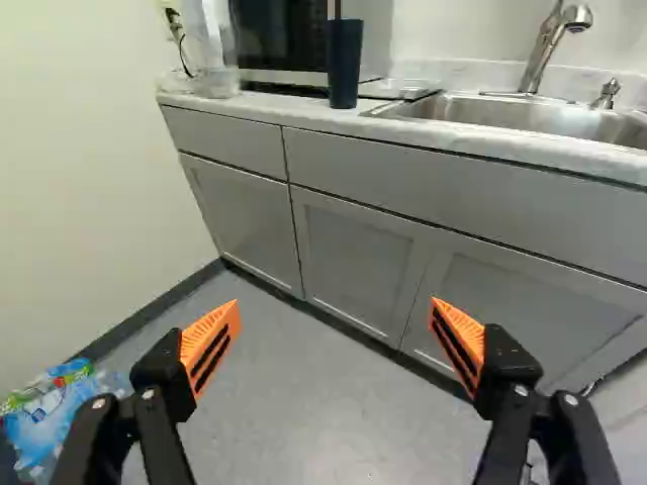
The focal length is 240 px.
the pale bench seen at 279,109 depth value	616 mm.
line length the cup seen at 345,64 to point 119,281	1079 mm.
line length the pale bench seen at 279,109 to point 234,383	953 mm.
